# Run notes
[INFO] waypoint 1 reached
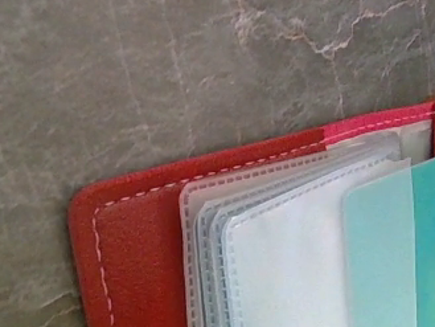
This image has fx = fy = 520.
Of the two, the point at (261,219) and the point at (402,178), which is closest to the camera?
The point at (261,219)

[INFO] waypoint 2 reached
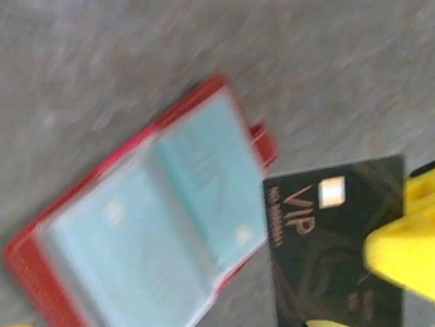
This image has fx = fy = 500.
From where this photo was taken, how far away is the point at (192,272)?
261 mm

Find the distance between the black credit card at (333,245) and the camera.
197 mm

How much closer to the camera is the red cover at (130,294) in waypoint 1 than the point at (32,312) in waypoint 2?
125 mm

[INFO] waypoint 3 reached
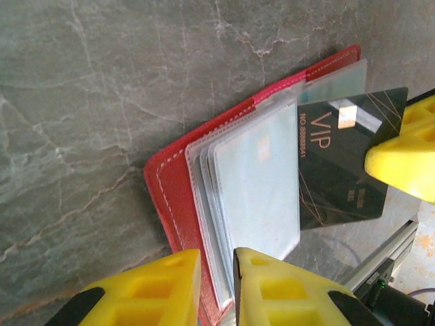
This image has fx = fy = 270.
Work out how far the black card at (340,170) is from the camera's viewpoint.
145 mm

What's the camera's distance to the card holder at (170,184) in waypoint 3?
93 mm

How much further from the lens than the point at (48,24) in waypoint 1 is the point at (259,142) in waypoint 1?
26 mm

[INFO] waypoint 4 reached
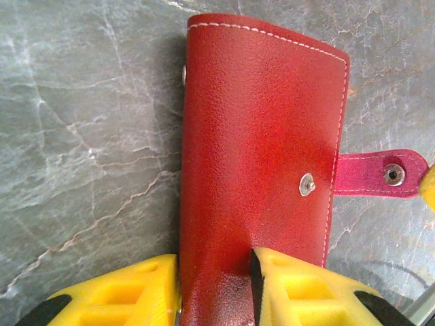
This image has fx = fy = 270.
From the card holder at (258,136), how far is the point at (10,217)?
69 mm

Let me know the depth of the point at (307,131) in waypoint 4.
97 mm

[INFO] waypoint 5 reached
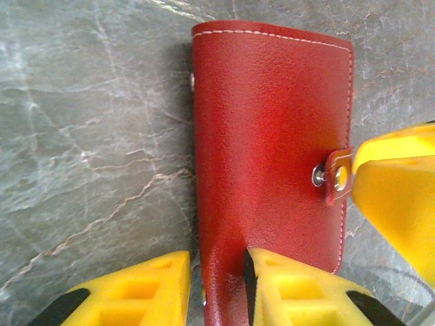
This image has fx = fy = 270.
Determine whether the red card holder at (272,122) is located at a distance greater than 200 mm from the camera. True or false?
False

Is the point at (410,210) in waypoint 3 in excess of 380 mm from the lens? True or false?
True

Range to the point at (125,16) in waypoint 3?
77 mm

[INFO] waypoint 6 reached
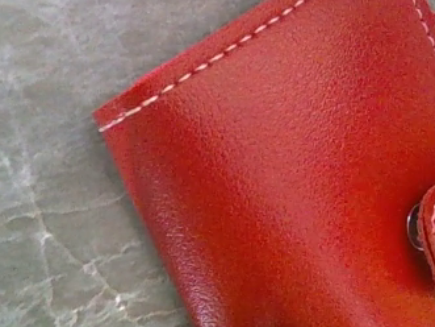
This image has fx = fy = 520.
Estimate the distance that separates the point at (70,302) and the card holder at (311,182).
47 mm

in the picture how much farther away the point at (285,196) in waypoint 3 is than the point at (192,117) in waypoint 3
38 mm

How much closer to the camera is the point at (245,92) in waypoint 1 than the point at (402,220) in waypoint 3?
360 mm

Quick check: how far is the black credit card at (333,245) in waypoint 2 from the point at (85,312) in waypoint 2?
111 mm

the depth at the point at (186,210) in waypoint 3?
101 mm

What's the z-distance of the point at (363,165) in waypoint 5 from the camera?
91 mm

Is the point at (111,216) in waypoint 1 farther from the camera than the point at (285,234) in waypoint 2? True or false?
False

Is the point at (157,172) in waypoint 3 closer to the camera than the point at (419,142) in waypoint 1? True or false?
True

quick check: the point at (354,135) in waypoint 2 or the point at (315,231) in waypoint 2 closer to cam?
The point at (315,231) in waypoint 2

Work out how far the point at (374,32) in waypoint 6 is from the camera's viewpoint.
95 mm

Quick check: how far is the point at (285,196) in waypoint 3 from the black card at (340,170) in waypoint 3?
34 mm

